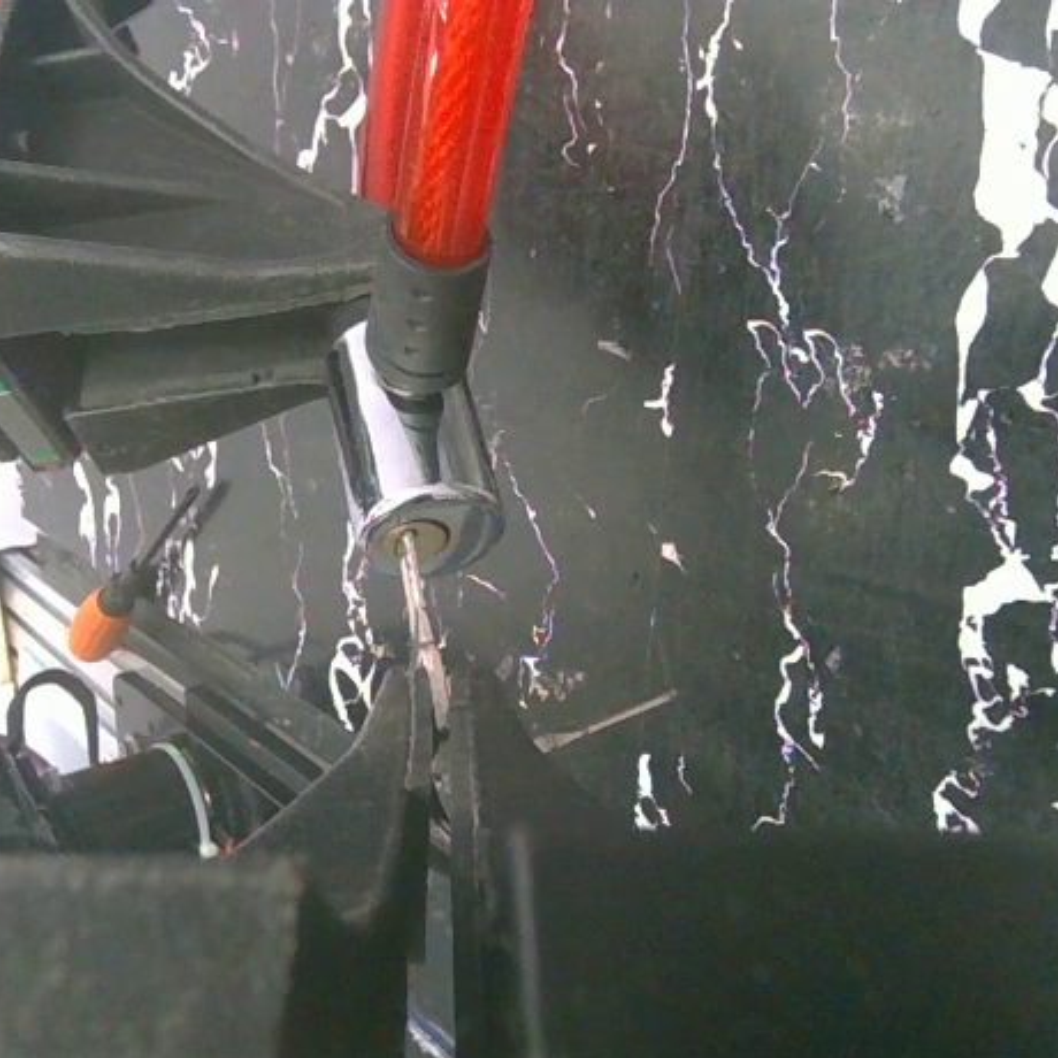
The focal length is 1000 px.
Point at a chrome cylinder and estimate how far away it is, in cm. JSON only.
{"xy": [422, 493], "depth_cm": 15.5}
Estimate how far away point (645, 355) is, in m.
0.226
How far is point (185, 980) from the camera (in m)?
0.031
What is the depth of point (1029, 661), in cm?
17.2
